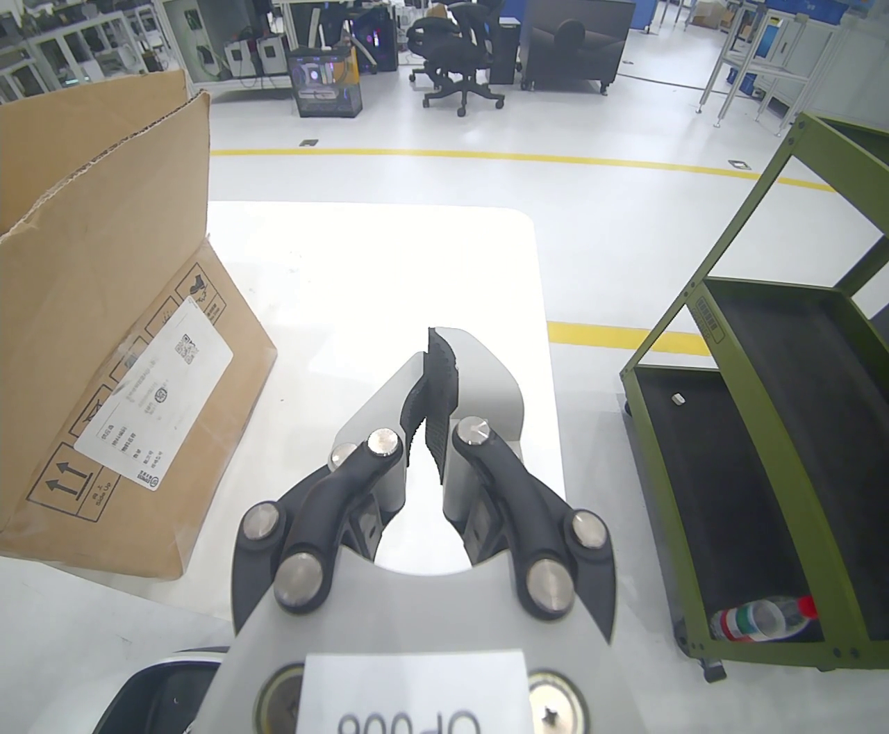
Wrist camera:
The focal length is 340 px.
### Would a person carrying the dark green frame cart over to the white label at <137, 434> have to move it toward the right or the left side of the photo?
Left.

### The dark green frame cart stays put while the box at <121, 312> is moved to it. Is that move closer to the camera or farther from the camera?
Farther.

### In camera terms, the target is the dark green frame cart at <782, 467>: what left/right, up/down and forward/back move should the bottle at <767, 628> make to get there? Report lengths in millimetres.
Right by 6mm, up by 262mm, forward by 8mm.

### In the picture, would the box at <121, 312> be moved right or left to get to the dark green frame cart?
Right.

